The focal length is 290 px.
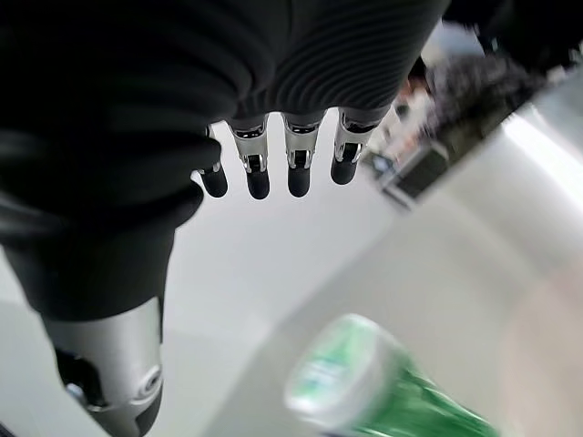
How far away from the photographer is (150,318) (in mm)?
69

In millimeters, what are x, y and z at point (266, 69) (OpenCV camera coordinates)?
(-2, -36, 64)

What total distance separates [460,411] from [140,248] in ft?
0.487

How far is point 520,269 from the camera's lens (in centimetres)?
22.6

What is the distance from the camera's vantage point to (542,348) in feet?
0.579

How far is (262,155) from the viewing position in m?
0.147

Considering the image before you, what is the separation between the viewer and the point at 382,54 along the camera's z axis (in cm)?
6.6

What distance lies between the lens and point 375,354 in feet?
0.430

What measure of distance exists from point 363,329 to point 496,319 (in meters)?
0.137

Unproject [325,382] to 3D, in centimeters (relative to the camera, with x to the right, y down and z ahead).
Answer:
(2.2, 6.8, 13.2)

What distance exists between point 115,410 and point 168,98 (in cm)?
6.8

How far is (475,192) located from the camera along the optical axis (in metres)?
0.384

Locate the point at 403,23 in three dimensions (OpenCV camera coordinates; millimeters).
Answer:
(26, -44, 60)

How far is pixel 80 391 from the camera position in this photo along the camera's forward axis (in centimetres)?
6.3

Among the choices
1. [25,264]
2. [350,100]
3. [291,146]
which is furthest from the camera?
[291,146]

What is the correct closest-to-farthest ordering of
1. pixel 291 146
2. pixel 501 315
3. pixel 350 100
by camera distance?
pixel 350 100, pixel 291 146, pixel 501 315

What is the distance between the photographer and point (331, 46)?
0.064 metres

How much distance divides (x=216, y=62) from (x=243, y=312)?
2.874ft

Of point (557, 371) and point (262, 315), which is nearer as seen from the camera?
point (557, 371)

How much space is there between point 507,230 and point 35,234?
337 millimetres

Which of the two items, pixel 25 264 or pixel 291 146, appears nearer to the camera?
pixel 25 264

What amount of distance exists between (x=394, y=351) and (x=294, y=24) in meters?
0.126
